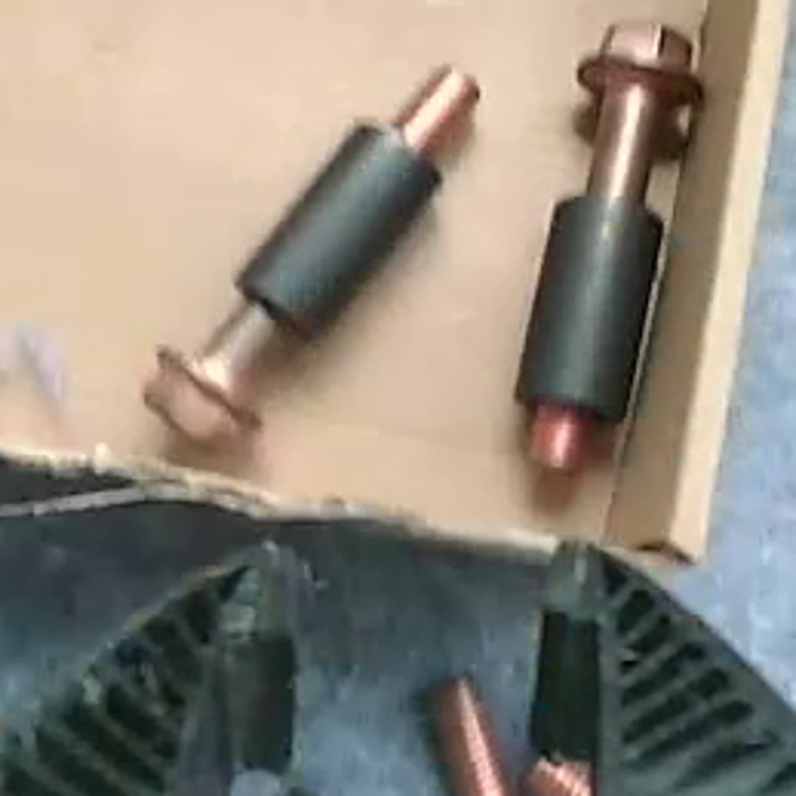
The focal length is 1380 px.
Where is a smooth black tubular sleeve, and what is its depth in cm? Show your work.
Location: (361, 204)
Opposite edges: (273, 314), (407, 145)
Size in pixels = sqrt((407 - 273)^2 + (314 - 145)^2) = 216 px
Real size: about 3.4 cm
Distance = focal length * real size / size in pixels = 1380 * 3.4 / 216 = 21.7 cm
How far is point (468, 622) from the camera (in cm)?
21.6
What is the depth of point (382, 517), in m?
0.172
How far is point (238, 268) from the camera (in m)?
0.230
